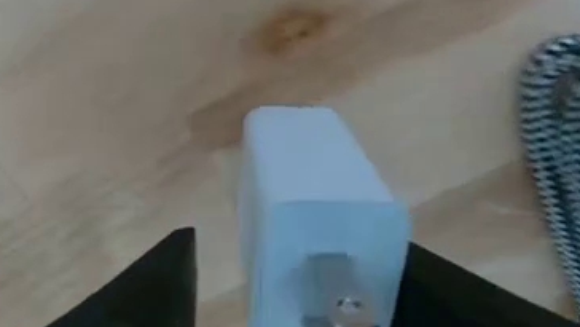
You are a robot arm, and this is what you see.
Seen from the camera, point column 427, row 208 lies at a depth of 123 mm.
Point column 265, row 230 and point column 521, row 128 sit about 70 mm from each other.
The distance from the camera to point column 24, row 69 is 95 mm.
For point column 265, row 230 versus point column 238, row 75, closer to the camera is point column 265, row 230.
